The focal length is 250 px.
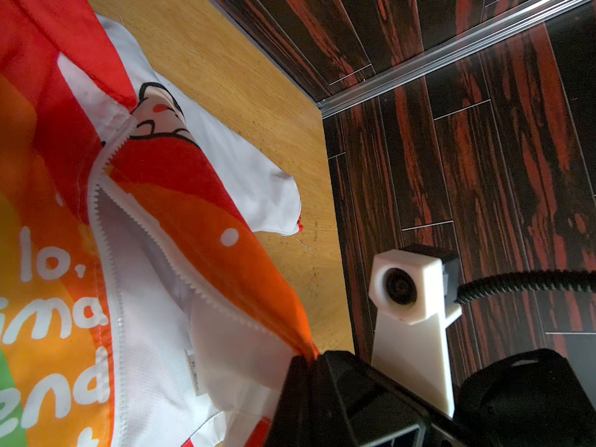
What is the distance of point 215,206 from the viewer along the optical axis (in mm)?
141

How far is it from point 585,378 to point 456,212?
1.145 ft

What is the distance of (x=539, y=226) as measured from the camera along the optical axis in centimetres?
46.8

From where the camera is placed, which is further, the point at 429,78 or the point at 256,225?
the point at 429,78

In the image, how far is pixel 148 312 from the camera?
0.193 metres

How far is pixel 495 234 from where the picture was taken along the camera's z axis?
19.86 inches

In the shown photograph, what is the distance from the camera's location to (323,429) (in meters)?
0.060

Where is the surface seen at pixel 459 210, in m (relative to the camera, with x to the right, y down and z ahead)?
(0.357, -0.027, 0.540)

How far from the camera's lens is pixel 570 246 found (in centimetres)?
44.3

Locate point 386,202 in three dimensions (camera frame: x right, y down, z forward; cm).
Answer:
(22.4, -4.9, 62.5)

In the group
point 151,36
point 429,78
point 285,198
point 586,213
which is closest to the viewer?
point 151,36

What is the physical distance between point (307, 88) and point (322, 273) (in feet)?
1.455

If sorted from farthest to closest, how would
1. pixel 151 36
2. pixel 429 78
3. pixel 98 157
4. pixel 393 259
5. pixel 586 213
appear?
pixel 429 78, pixel 586 213, pixel 151 36, pixel 98 157, pixel 393 259

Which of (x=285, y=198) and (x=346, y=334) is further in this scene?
(x=346, y=334)

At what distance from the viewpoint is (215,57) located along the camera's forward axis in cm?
36.6

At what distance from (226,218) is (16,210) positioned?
122mm

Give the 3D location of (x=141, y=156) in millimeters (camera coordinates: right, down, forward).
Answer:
(-104, -41, 171)

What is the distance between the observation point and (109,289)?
6.97 inches

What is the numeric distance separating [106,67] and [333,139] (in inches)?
23.10

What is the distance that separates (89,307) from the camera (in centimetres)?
16.8

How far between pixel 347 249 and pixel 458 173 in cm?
30.5

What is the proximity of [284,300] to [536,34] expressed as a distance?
0.731 metres
